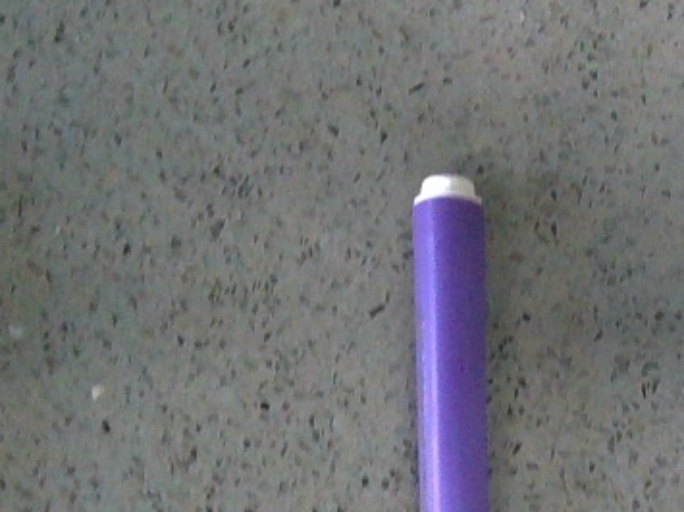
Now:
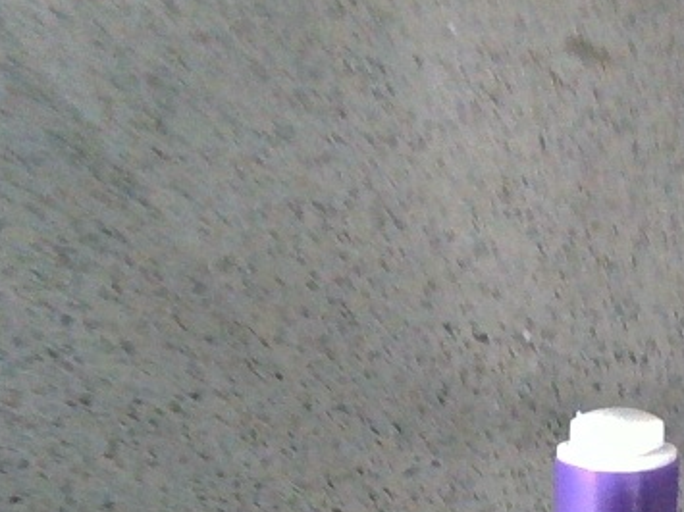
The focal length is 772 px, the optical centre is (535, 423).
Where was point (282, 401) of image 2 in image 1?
out of view
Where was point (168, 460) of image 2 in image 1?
[131, 52]
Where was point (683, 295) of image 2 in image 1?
out of view
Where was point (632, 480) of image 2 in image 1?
moved
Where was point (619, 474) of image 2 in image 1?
moved
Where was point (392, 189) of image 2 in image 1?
out of view
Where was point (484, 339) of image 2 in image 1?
out of view
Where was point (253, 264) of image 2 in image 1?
out of view
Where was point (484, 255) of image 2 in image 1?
out of view
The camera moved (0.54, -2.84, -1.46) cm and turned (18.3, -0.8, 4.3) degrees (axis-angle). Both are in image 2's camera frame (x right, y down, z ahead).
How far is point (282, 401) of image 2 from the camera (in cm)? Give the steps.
In image 1: out of view, so can't triangulate
Depth ~ 20.9 cm
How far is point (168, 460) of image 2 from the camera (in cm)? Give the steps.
In image 1: (131, 52)
Lens distortion: small
With the camera's turn undone = (131, 52) rotated by (-18.3, 0.8, -4.3) degrees = (163, 351)
Shift in y = 351 - 460 = -109 px
Pixels from centre = 351 - 423 = -72 px
Depth = (focal length * move down - pixels from centre * move ahead) / shift = (772 * (-2.84) - (-72) * (-1.46)) / (-109) = (-2192.48 - 105.12) / (-109) = -2297.6 / (-109) = 21.1 cm
